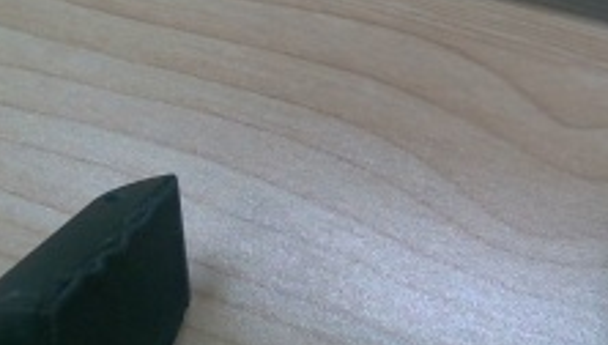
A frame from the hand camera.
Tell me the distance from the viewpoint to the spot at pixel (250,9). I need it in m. 0.133 m, roughly.
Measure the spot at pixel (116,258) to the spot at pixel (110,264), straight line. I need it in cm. approx 0.1 cm
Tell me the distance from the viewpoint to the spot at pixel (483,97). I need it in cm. Estimated at 11.5 cm.
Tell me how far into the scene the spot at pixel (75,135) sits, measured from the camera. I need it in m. Estimated at 0.122 m.
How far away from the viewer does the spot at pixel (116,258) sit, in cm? 7.0 cm.
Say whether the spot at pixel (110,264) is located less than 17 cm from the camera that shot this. yes
